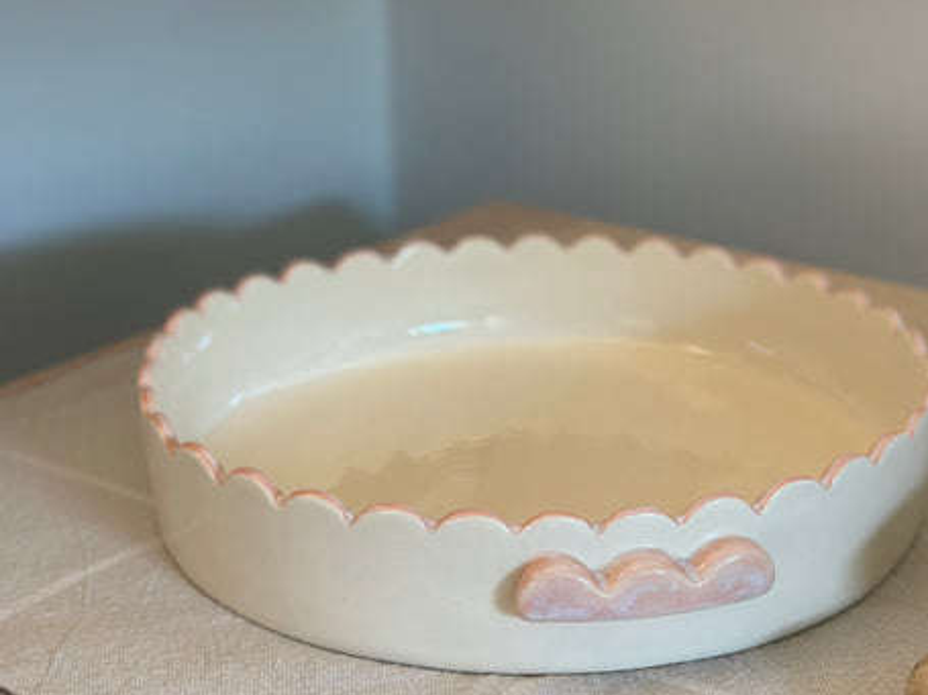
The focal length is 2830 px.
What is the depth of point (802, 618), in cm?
103.6
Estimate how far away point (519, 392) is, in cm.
119.3
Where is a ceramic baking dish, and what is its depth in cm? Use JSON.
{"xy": [539, 451], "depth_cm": 113.1}
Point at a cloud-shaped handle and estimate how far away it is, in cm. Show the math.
Location: (641, 583)
Endpoints: (514, 598), (774, 569)
Apparent size = √((774 - 514)² + (598 - 569)²) = 262 px
Actual size ≈ 9.1 cm
Depth = focal length · actual size / apparent size = 2830 · 9.1 / 262 = 98.3 cm
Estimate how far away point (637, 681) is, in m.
1.017
